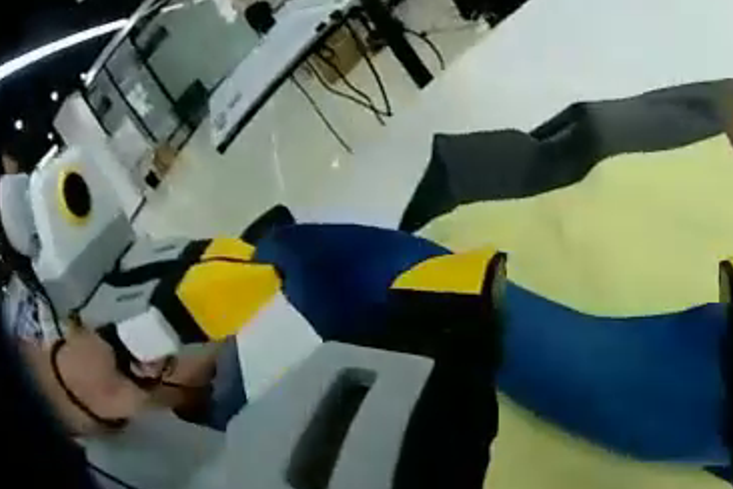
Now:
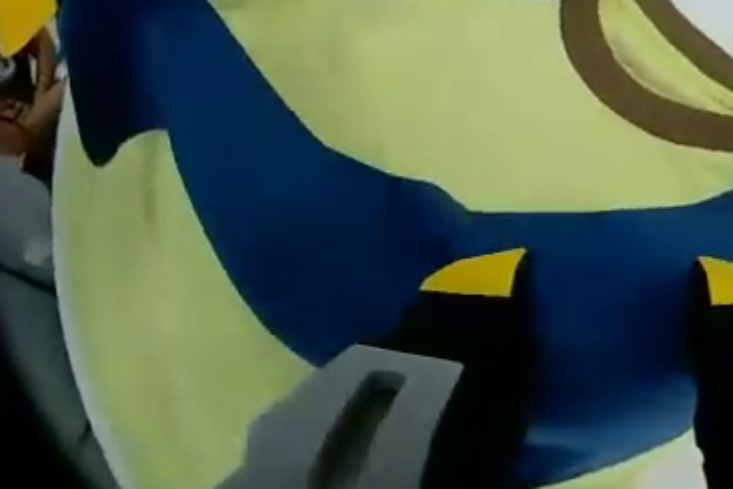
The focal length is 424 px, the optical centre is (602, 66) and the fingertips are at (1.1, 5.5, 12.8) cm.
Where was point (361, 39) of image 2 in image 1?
[582, 229]
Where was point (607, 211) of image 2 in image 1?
out of view
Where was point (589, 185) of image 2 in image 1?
out of view
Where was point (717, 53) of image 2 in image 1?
out of view
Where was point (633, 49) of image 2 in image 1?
out of view
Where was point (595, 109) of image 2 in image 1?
out of view
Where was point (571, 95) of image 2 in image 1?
out of view
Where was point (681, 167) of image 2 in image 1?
out of view
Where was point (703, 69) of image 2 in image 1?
out of view
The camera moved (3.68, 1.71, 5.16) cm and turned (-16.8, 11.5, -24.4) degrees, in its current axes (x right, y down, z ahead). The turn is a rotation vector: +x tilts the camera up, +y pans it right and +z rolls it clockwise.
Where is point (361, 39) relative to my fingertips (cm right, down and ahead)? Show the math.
Same point in image 1: (582, 229)
Lens distortion: too large to triangulate
Depth by eye ≈ 18.2 cm
Right of the camera ≈ -11.8 cm
Down from the camera ≈ -1.3 cm
From the fingertips = (right, down, depth) - fingertips = (-11.8, -1.3, 18.2) - (1.1, 5.5, 12.8) = (-12.9, -6.8, 5.4) cm
Would the fingertips close on that exact spot? no
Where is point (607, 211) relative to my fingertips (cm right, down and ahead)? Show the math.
Same point in image 1: out of view, so can't triangulate
Depth by eye ≈ 14.4 cm
Right of the camera ≈ 0.2 cm
Down from the camera ≈ 5.1 cm
From the fingertips = (right, down, depth) - fingertips = (0.2, 5.1, 14.4) - (1.1, 5.5, 12.8) = (-0.9, -0.4, 1.6) cm
Would the fingertips close on that exact spot? no
